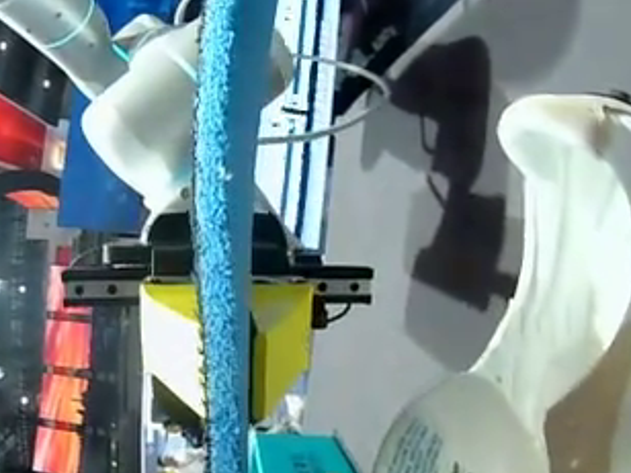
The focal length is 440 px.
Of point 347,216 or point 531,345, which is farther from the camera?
point 347,216

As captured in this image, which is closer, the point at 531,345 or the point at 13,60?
the point at 531,345

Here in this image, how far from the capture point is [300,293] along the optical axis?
0.425 feet

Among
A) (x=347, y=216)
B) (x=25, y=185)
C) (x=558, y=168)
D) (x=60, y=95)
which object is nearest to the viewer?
(x=558, y=168)

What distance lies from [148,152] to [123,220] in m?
2.115

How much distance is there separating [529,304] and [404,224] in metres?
0.371

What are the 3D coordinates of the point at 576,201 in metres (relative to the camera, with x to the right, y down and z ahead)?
(0.109, -0.020, 0.158)

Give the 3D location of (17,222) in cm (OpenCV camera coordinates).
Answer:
(-410.9, -39.2, 505.6)

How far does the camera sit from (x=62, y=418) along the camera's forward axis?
4.823m

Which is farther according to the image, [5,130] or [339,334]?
[5,130]

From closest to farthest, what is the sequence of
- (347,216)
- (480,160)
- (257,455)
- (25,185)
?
(480,160) < (257,455) < (347,216) < (25,185)

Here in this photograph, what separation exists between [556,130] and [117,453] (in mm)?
6247

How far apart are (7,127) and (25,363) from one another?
324.5cm

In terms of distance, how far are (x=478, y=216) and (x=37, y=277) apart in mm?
6212

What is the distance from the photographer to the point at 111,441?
4.933 meters

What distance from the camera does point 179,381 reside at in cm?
9.4

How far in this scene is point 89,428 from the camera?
489.6cm

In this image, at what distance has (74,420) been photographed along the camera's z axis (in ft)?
15.958

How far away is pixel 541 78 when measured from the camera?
0.967 ft

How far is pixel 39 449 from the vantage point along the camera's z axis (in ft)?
15.151

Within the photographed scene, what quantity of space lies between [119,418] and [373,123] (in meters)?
5.724

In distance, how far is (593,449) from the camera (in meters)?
0.105

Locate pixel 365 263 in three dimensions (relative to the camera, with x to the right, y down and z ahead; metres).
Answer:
(0.078, 0.040, 0.675)
